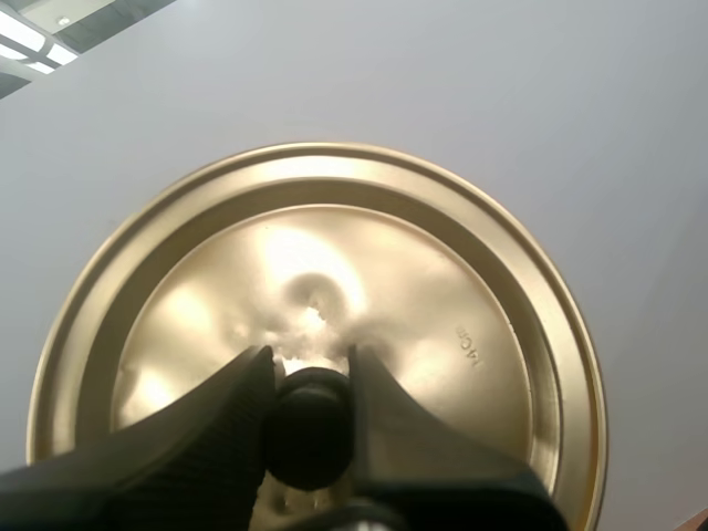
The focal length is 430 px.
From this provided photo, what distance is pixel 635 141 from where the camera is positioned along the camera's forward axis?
40.7cm

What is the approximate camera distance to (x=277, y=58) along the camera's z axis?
1.173 ft

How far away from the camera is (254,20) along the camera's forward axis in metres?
0.35

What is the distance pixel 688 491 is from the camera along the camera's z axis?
21.75 inches

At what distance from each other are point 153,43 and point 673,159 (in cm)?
48.7

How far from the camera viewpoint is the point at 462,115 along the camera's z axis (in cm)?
38.2

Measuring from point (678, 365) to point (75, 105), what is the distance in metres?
0.66

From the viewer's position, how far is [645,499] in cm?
53.9

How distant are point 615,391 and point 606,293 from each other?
0.12 meters

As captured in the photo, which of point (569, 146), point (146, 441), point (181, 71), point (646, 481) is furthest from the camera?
point (646, 481)

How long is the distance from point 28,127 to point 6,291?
5.38 inches

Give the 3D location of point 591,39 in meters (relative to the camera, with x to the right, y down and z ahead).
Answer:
(0.207, -0.203, 0.384)

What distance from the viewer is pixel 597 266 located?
431mm

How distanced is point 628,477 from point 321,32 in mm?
604

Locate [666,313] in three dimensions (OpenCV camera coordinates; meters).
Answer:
(0.335, 0.054, 0.469)

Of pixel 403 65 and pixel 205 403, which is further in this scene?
pixel 403 65

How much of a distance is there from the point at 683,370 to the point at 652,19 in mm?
379

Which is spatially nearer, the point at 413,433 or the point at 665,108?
the point at 413,433

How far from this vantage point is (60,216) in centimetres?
35.8

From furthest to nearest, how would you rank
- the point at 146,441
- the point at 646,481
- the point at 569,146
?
the point at 646,481, the point at 569,146, the point at 146,441

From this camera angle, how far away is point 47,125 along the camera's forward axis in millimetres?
342

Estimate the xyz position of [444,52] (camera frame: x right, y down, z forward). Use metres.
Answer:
(0.071, -0.183, 0.370)
